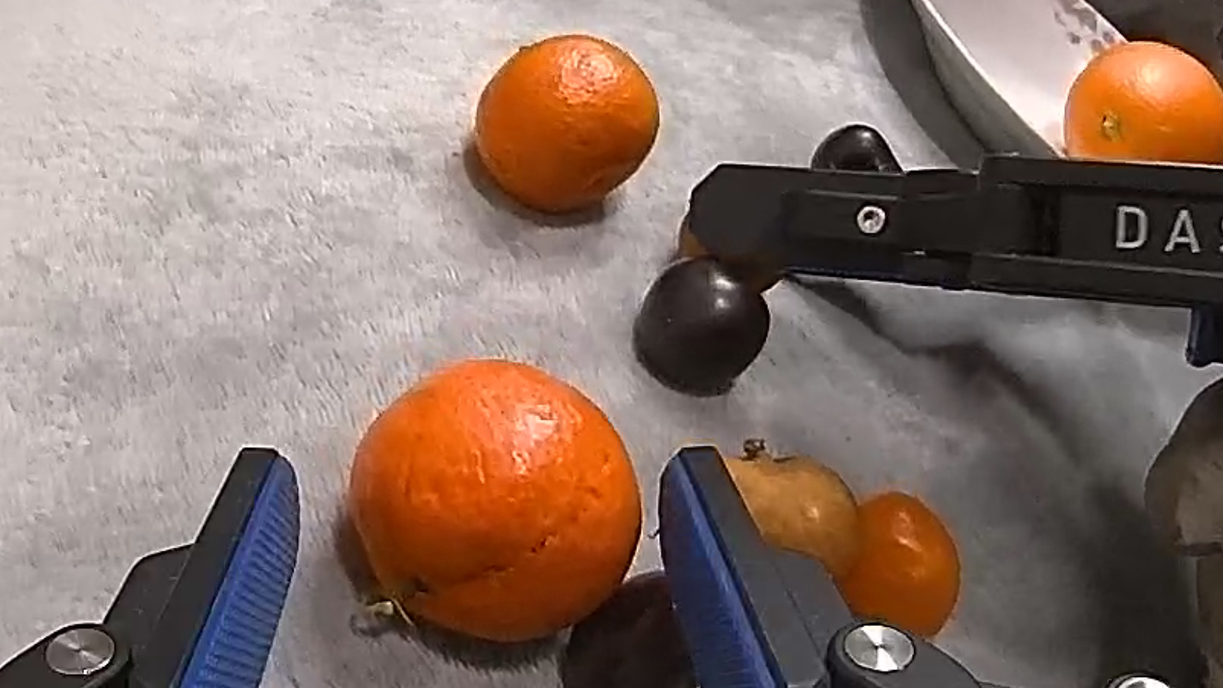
Q1. So how far away from us is the orange at x=494, y=498 in this picture in inches? Just the number.
A1. 4.4

Q2. Estimate how far from the lens the brown fruit at x=798, y=498 is. [inches] Just the number.
A2. 5.5

Q3. Judging by the image, how wide do you think the orange at x=494, y=498 is in inches? Just the number.
A3. 1.4

